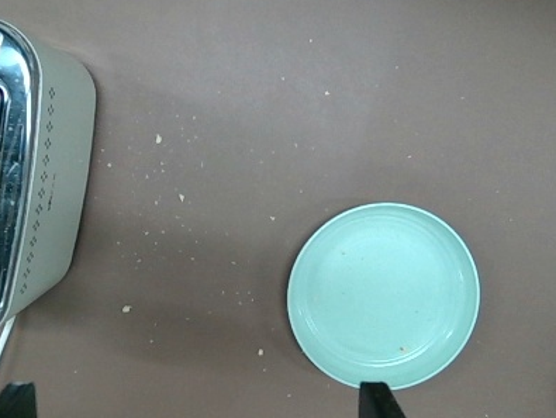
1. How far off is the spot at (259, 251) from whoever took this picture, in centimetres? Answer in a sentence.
The estimated depth of the spot at (259, 251) from the camera is 58.3 centimetres.
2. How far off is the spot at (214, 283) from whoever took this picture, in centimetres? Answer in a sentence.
The estimated depth of the spot at (214, 283) from the camera is 58.4 centimetres.
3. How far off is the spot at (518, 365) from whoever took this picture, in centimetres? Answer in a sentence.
The estimated depth of the spot at (518, 365) from the camera is 61.9 centimetres.
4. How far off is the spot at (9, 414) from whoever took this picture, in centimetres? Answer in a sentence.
The estimated depth of the spot at (9, 414) from the camera is 12.9 centimetres.
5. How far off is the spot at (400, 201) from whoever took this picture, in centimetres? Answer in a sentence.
The estimated depth of the spot at (400, 201) from the camera is 58.8 centimetres.
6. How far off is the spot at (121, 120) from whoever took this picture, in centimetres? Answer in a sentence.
The estimated depth of the spot at (121, 120) from the camera is 55.6 centimetres.
